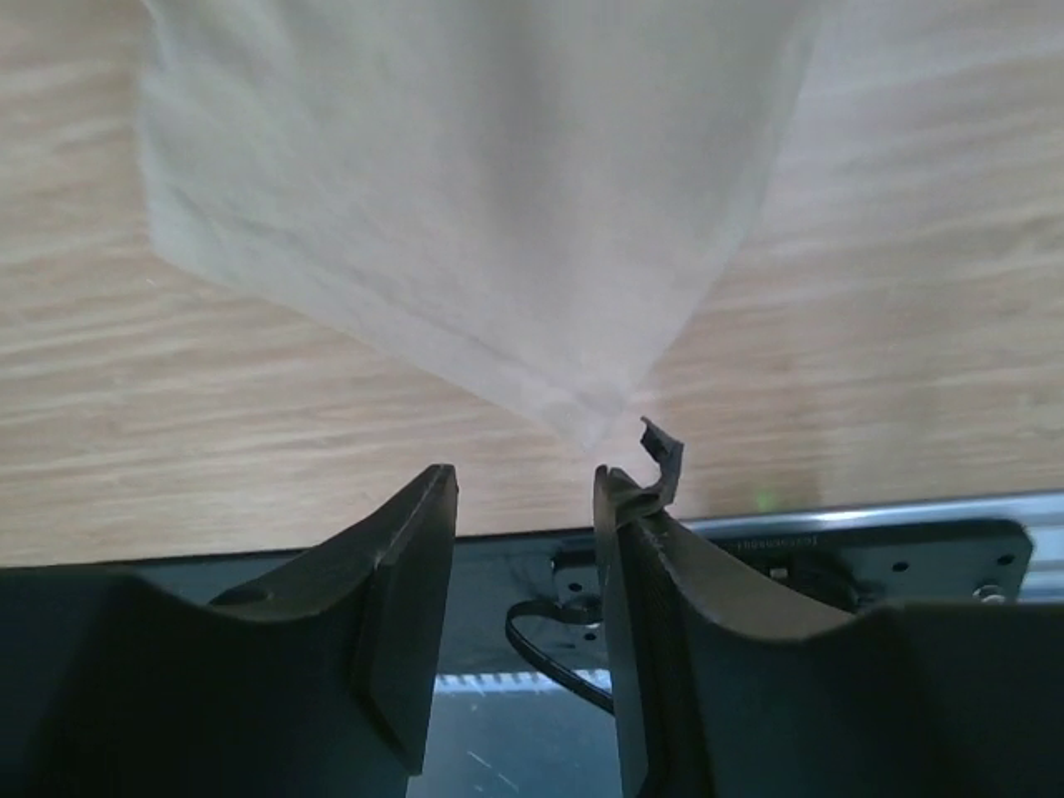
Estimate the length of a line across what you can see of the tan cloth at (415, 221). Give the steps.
Physical span: about 20.0 cm
Endpoints: (152, 221), (752, 221)
Span in pixels = 752 - 152 = 600 px
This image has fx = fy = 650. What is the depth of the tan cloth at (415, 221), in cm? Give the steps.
Distance = focal length * physical span / span in pixels = 650 * 20.0 / 600 = 21.7 cm
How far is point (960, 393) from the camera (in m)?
0.232
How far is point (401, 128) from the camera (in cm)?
19.4
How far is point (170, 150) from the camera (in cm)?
20.6
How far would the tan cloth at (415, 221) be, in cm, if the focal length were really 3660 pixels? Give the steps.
Distance = focal length * physical span / span in pixels = 3660 * 20.0 / 600 = 122.0 cm
